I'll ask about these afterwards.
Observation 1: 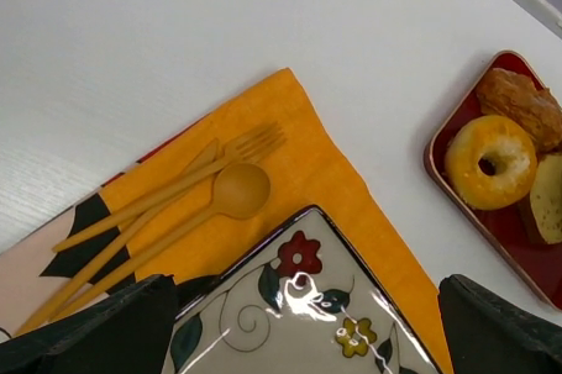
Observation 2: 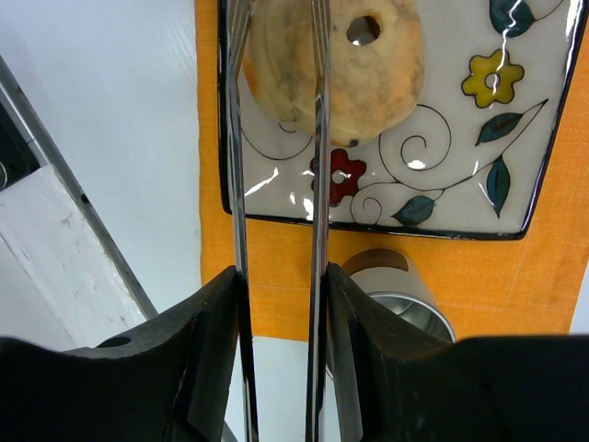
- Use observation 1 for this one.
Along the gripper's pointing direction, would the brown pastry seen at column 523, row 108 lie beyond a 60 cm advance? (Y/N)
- N.
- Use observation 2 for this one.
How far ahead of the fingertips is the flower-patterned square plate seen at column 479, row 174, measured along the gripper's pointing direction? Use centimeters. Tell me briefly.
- Around 9.6 cm forward.
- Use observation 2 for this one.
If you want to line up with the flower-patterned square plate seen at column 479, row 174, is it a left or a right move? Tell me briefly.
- Confirmed: right.
